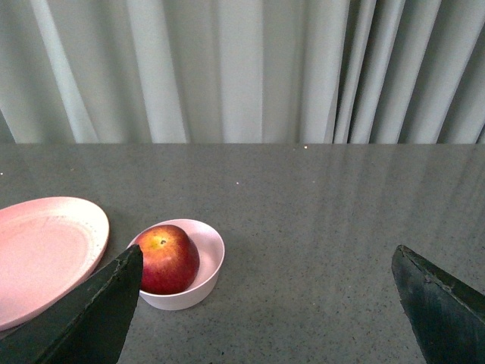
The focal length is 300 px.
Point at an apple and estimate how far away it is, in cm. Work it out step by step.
Pixel: (170, 254)
Endpoints: (163, 224), (173, 293)
Apparent span = √((173 - 163)² + (293 - 224)²) = 70 px
Real span ≈ 7.9 cm
Depth = focal length × real span / apparent span = 300 × 7.9 / 70 = 33.9 cm
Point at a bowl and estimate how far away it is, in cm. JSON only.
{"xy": [208, 240], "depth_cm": 40.4}
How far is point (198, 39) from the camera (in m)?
0.605
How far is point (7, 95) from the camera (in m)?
0.647
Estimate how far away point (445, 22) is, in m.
0.563
